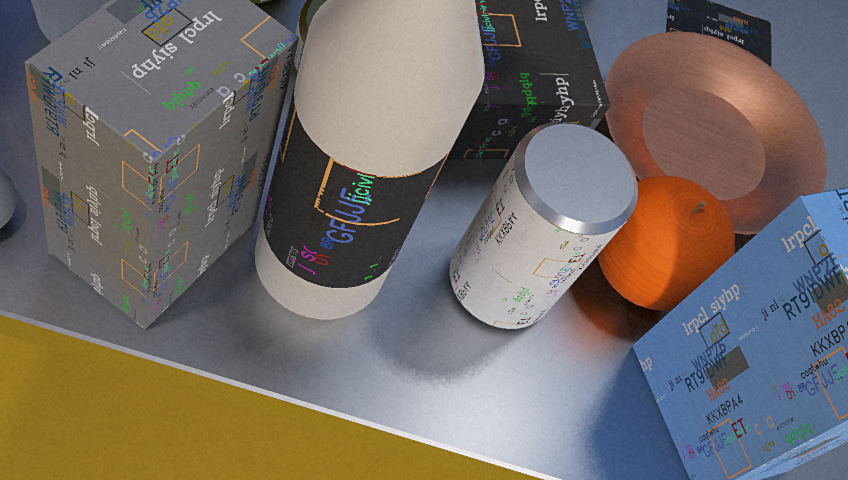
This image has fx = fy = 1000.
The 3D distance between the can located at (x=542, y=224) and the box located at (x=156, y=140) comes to 189mm.
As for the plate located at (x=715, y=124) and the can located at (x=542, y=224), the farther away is the plate.
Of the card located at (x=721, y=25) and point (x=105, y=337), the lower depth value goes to point (x=105, y=337).
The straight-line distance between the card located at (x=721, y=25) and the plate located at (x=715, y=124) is 101mm.
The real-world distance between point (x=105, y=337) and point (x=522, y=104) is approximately 269mm.
